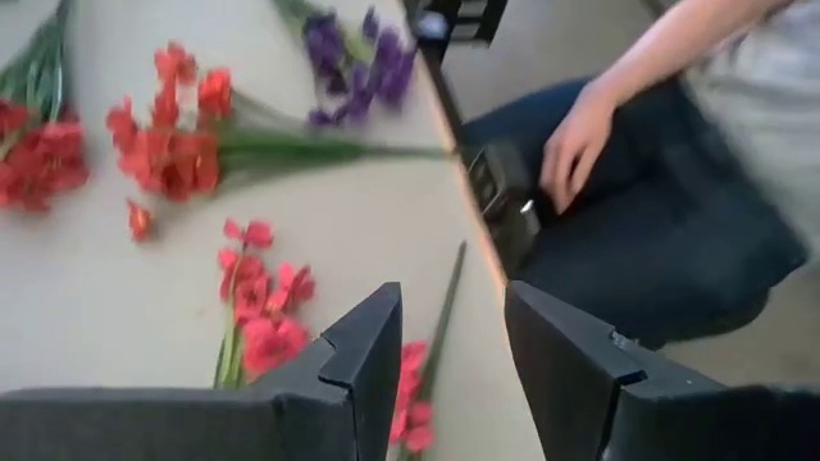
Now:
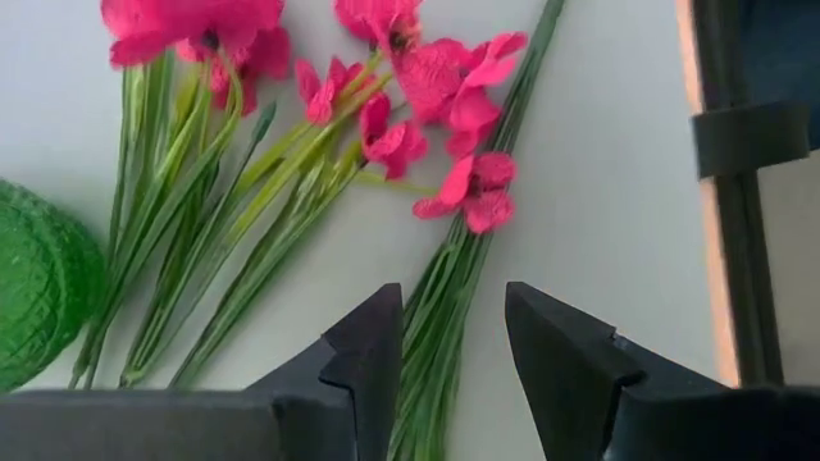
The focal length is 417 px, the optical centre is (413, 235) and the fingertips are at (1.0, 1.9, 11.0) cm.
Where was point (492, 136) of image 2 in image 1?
[417, 394]
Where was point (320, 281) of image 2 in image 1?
out of view
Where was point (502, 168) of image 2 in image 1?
[424, 413]
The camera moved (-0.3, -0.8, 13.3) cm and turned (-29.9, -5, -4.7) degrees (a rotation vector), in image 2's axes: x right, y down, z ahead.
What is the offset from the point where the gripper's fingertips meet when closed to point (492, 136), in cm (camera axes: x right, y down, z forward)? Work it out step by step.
In image 1: (417, 394)
Lens distortion: small
With the camera's turn undone = (417, 394) rotated by (29.9, 5, 4.7) degrees = (450, 170)
Parallax in x = 450 - 492 = -42 px
Pixels from centre = 450 - 413 = 37 px
Depth = (focal length * move right - pixels from centre * move ahead) / parallax = (417 * (-0.3) - 37 * 13.3) / (-42) = (-125.1 - 492.1) / (-42) = -617.2 / (-42) = 14.7 cm
Right of the camera = (x - centre x) * depth / focal length = (492 - 413) * 14.7 / 417 = 2.8 cm
Down from the camera = (y - centre y) * depth / focal length = (136 - 235) * 14.7 / 417 = -3.5 cm
From the fingertips = (right, down, depth) - fingertips = (2.8, -3.5, 14.7) - (1.0, 1.9, 11.0) = (1.8, -5.4, 3.7) cm
Would the fingertips close on that exact spot? no
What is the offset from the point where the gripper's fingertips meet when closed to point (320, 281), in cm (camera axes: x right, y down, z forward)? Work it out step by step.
In image 1: out of view, so can't triangulate
Depth by eye ≈ 15.0 cm
Right of the camera = (x - centre x) * depth / focal length = (320 - 413) * 15.0 / 417 = -3.3 cm
Down from the camera = (y - centre y) * depth / focal length = (281 - 235) * 15.0 / 417 = 1.7 cm
From the fingertips = (right, down, depth) - fingertips = (-3.3, 1.7, 15.0) - (1.0, 1.9, 11.0) = (-4.3, -0.2, 4.0) cm
Would the fingertips close on that exact spot? no
